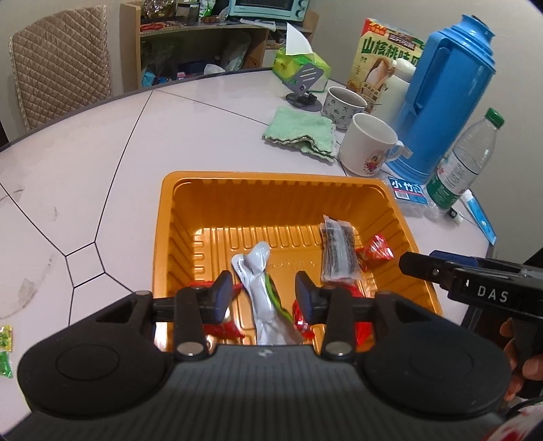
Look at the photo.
Of the two, the surface at (371, 65) and the surface at (451, 307), which is closest to the camera?
[a] the surface at (371, 65) [b] the surface at (451, 307)
Answer: b
Distance from the surface at (289, 114) to the surface at (233, 133)?
[a] 20 centimeters [b] 12 centimeters
Answer: b
Which object has the greater depth, the surface at (171, 156) or the surface at (355, 97)?
[a] the surface at (355, 97) [b] the surface at (171, 156)
Answer: a
Estimate depth: the surface at (439, 133).
[a] 19 centimeters [b] 5 centimeters [c] 10 centimeters [d] 35 centimeters
Answer: d
Distance between the surface at (355, 97) and the surface at (371, 65) please
[a] 12 centimeters [b] 8 centimeters
Answer: a
distance from camera to the surface at (233, 133)?
[a] 21 centimeters [b] 42 centimeters
Answer: b
From the camera's point of view, is the surface at (289, 114) more than 27 centimeters away?
[a] Yes [b] No
Answer: a
